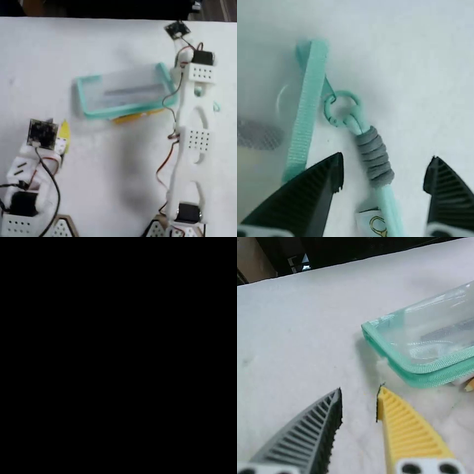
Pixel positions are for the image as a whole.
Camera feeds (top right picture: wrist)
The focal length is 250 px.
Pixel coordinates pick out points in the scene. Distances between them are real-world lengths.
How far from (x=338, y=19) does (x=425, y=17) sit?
0.216 feet

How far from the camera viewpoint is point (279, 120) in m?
0.164

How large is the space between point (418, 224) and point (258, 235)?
0.150 m

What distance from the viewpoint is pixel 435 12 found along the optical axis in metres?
0.187

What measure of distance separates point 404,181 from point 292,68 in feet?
0.379

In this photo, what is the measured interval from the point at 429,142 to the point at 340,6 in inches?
4.69

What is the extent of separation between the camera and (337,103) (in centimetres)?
17.2

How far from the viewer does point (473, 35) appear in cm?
19.6

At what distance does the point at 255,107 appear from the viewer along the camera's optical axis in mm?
160

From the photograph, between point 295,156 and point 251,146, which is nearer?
point 295,156

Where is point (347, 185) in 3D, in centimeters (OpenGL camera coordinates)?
(-0.6, -4.8, -17.7)

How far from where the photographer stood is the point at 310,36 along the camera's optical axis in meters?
0.166

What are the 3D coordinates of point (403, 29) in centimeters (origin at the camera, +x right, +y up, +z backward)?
(3.5, 6.5, -18.2)

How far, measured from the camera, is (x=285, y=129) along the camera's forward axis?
0.541ft

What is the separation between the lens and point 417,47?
0.185 m

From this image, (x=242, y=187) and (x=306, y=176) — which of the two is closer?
(x=306, y=176)

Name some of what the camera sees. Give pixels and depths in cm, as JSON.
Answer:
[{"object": "teal strap", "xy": [375, 154], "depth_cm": 16.7}]
